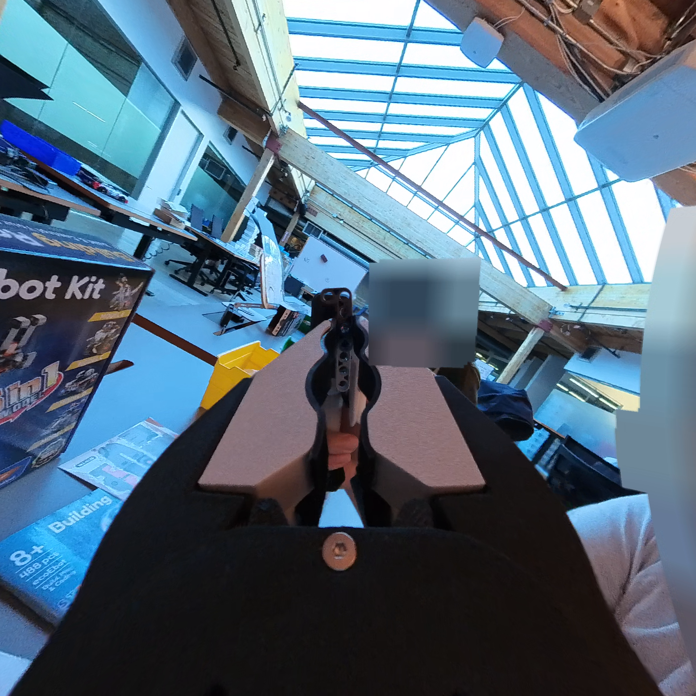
Point (446,687) appears at a camera distance of 4 centimetres.
distance from point (493,34) to point (654,163) is roughly 124 centimetres
Measured from the camera, point (654,163) is 171 centimetres away.
The estimated depth of point (61,63) from the camera is 331 centimetres.
The distance from the camera to point (346,363) is 15 centimetres.
Seen from the camera, point (224,429) lies at a depth of 8 centimetres.
